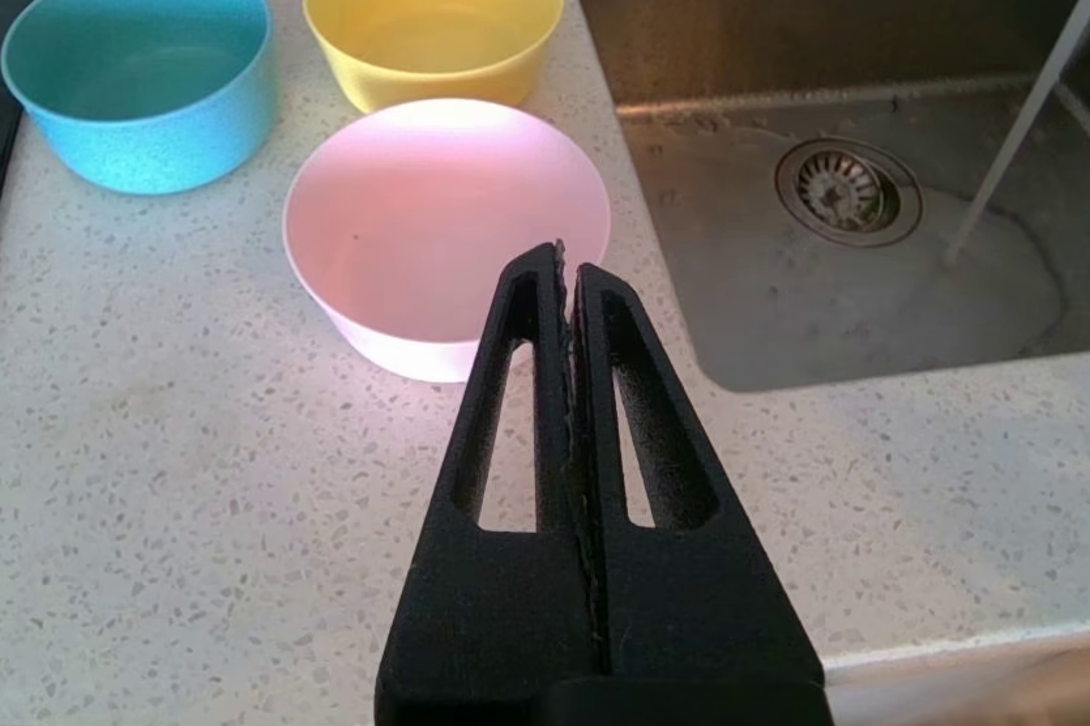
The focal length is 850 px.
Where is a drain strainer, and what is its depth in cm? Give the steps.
Position in the image: (849, 189)
Endpoints: (777, 174), (920, 210)
Size in pixels = √((920 − 777)² + (210 − 174)²) = 147 px
True size ≈ 11.8 cm
Distance = focal length × true size ÷ size in pixels = 850 × 11.8 ÷ 147 = 68.2 cm
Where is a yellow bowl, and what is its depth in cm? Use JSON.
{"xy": [431, 4], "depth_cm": 45.1}
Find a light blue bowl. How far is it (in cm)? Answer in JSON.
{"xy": [136, 52], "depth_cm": 41.8}
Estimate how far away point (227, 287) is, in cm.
35.7
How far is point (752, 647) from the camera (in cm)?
7.5
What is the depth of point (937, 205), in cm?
70.3
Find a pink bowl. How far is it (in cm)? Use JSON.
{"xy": [443, 183], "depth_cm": 36.9}
